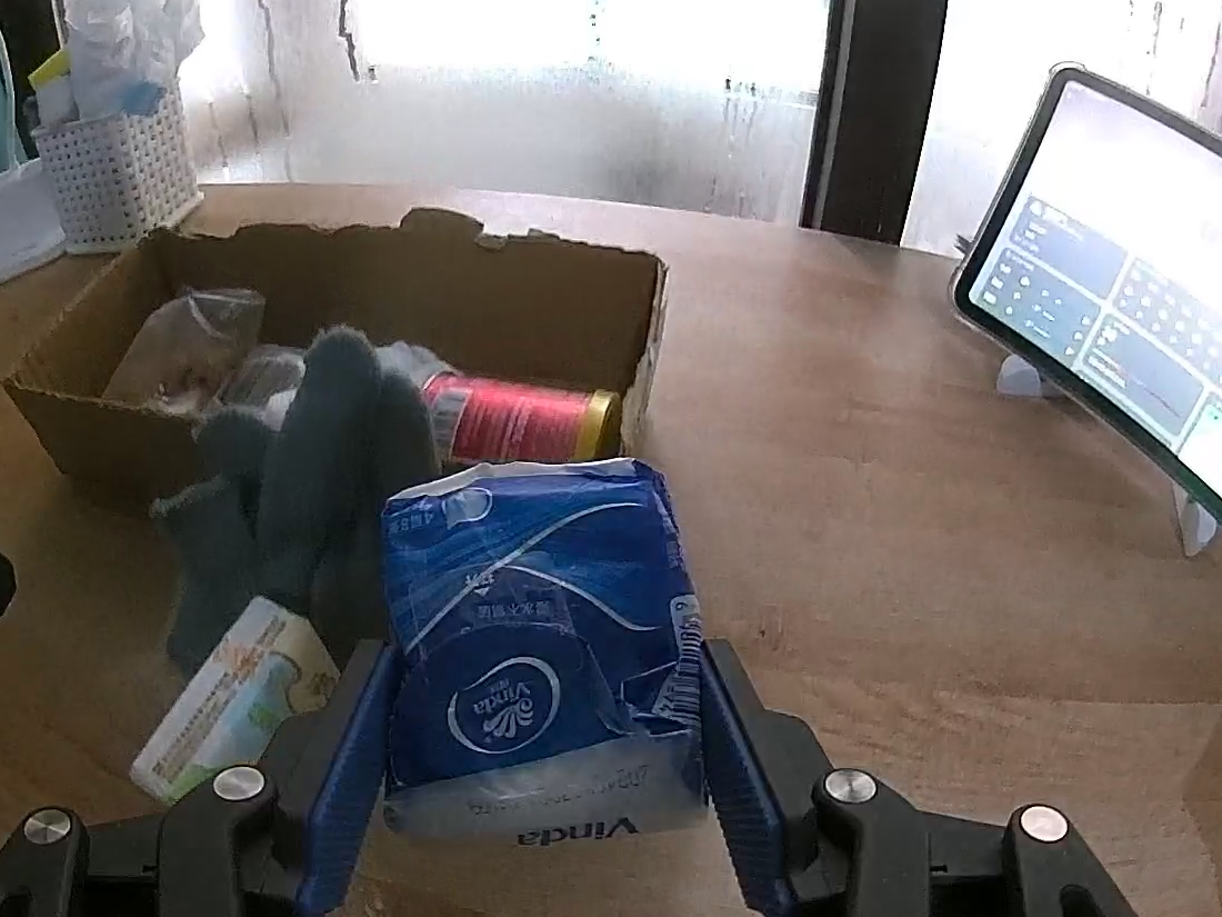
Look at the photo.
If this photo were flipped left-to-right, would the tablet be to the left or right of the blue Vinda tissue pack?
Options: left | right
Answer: left
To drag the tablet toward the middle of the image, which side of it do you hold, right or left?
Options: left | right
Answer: left
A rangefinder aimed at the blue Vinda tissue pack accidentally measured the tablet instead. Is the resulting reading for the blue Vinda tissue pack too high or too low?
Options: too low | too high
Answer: too high
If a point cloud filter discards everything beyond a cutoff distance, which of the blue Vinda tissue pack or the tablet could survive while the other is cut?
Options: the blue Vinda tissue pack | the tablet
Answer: the blue Vinda tissue pack
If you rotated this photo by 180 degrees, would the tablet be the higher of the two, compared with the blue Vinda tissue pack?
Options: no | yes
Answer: no
